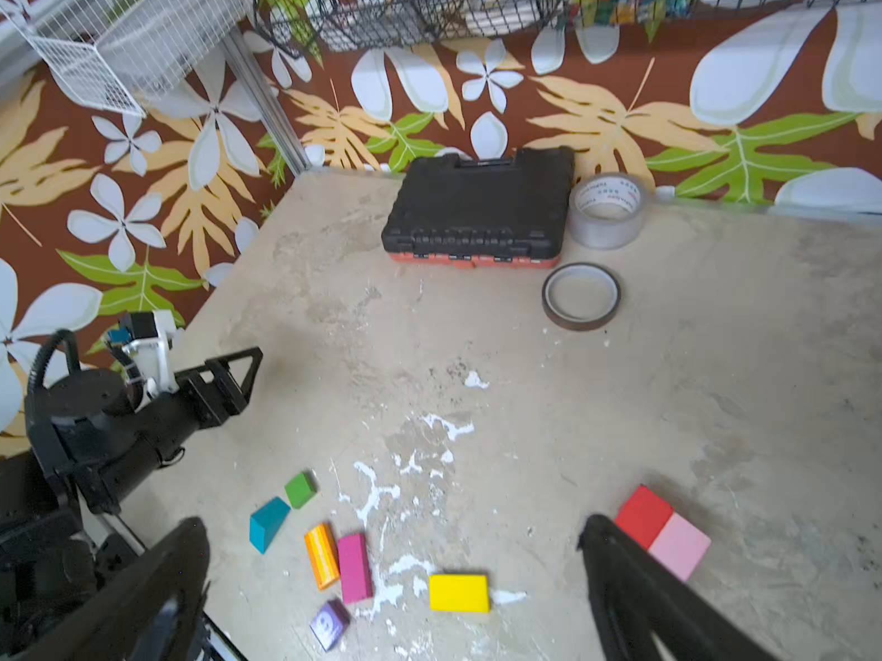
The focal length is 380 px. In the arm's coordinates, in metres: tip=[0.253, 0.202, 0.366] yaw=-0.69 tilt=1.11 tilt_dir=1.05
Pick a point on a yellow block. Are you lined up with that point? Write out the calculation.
Yellow block: pixel (457, 592)
Going straight down, the gripper lands at: (506, 590)
Gap right in the image ≈ -0.046 m
Gap up in the image ≈ -0.001 m
Image right, in the arm's axes = (cos(yaw), sin(yaw)) = (cos(-0.69), sin(-0.69)) = (0.771, -0.637)
Image up, in the arm's axes = (-sin(yaw), cos(yaw)) = (0.637, 0.771)
Move = gap right × image right + gap up × image up = -0.046 × (0.771, -0.637) + (-0.001) × (0.637, 0.771) = (-0.036, 0.029) m
Goal = tip + move = (0.253, 0.202) + (-0.036, 0.029) = (0.217, 0.231) m
Length of the move = √((-0.036)² + 0.029²) = 0.046 m
Lined up (within 0.02 m)? 0.046 ≥ 0.02, so no
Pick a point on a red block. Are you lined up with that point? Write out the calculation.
Red block: pixel (643, 516)
Going straight down, the gripper lands at: (506, 590)
Gap right in the image ≈ 0.131 m
Gap up in the image ≈ 0.049 m
Image right, in the arm's axes = (cos(yaw), sin(yaw)) = (cos(-0.69), sin(-0.69)) = (0.771, -0.637)
Image up, in the arm's axes = (-sin(yaw), cos(yaw)) = (0.637, 0.771)
Move = gap right × image right + gap up × image up = 0.131 × (0.771, -0.637) + 0.049 × (0.637, 0.771) = (0.132, -0.046) m
Goal = tip + move = (0.253, 0.202) + (0.132, -0.046) = (0.385, 0.156) m
Length of the move = √(0.132² + (-0.046)²) = 0.140 m
Lined up (within 0.02 m)? 0.140 ≥ 0.02, so no
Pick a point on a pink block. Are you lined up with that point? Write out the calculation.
Pink block: pixel (680, 543)
Going straight down, the gripper lands at: (506, 590)
Gap right in the image ≈ 0.151 m
Gap up in the image ≈ 0.027 m
Image right, in the arm's axes = (cos(yaw), sin(yaw)) = (cos(-0.69), sin(-0.69)) = (0.771, -0.637)
Image up, in the arm's axes = (-sin(yaw), cos(yaw)) = (0.637, 0.771)
Move = gap right × image right + gap up × image up = 0.151 × (0.771, -0.637) + 0.027 × (0.637, 0.771) = (0.134, -0.075) m
Goal = tip + move = (0.253, 0.202) + (0.134, -0.075) = (0.387, 0.127) m
Length of the move = √(0.134² + (-0.075)²) = 0.154 m
Lined up (within 0.02 m)? 0.154 ≥ 0.02, so no
